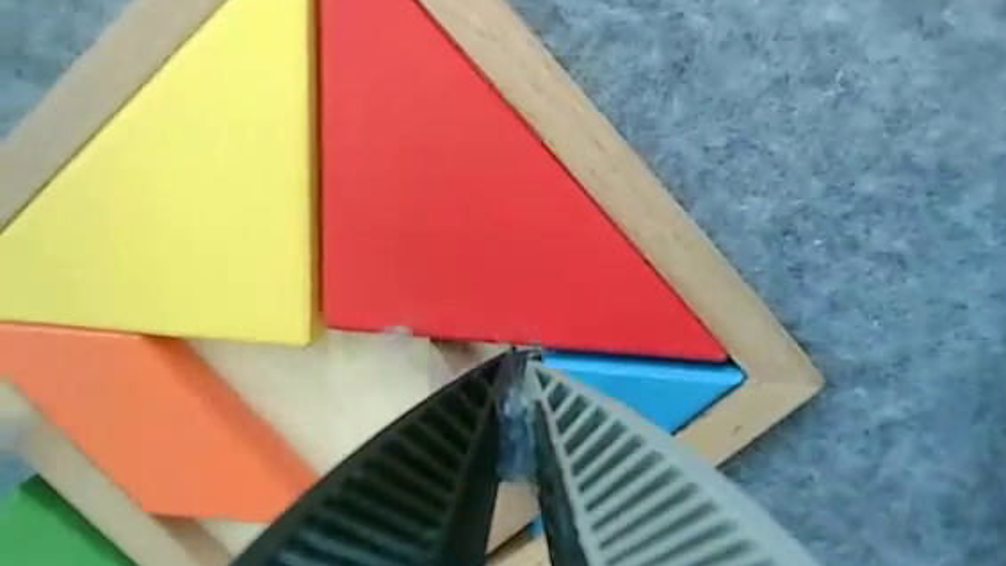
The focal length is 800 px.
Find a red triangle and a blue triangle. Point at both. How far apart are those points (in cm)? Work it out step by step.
Red triangle: at (446, 202), depth ≈ 13.0 cm
Blue triangle: at (641, 383), depth ≈ 13.5 cm
Gap in the image plane ≈ 4.4 cm
Depth gap = 13.5 - 13.0 = 0.5 cm
Total distance = sqrt(gap in the image plane^2 + depth gap^2) = sqrt(4.4^2 + 0.5^2) = 4.4 cm
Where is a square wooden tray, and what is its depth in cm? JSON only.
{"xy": [535, 95], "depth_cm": 12.6}
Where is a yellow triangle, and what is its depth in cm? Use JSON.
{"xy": [196, 202], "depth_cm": 13.3}
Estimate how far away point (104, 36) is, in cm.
12.9
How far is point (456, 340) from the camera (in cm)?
14.1
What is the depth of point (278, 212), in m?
0.132
